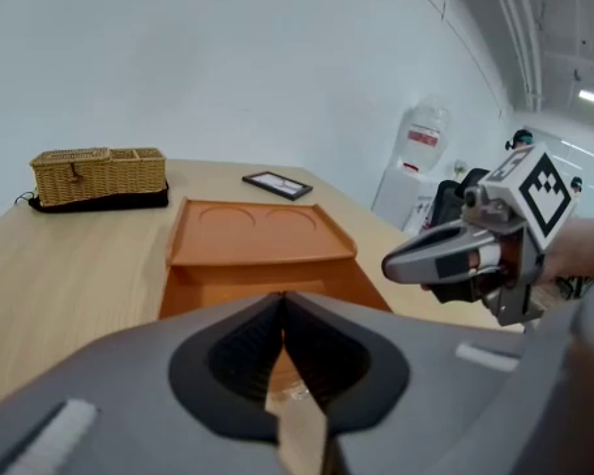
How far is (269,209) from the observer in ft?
1.09

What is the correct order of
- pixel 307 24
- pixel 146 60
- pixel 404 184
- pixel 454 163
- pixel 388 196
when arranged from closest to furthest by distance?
1. pixel 146 60
2. pixel 307 24
3. pixel 404 184
4. pixel 388 196
5. pixel 454 163

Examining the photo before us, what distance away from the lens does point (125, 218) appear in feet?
1.00

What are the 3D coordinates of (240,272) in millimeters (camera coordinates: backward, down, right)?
(-238, 44, -68)

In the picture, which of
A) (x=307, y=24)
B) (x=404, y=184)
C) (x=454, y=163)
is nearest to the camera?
(x=307, y=24)

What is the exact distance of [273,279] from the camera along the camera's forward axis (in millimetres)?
271

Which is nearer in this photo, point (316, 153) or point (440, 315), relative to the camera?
point (440, 315)

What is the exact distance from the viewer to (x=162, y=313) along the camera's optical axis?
0.15 metres

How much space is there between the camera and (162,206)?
0.38 m

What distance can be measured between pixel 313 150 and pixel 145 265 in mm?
915

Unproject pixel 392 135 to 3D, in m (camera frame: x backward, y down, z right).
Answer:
(-1.137, -0.653, 0.652)

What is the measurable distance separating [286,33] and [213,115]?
483 mm

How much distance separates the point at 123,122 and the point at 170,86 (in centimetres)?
23.0

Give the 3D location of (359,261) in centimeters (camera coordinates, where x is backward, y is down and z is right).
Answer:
(-39.5, 5.0, 12.5)

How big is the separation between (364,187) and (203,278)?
1267 mm

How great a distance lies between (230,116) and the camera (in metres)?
0.67

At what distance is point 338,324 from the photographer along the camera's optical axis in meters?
0.08

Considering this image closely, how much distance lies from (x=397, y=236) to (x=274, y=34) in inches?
35.13

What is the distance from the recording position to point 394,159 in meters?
1.23

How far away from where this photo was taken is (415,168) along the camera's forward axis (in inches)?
45.70

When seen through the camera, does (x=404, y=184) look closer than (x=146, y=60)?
No

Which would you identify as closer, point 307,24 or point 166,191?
point 166,191

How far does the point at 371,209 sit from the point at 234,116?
1155 millimetres
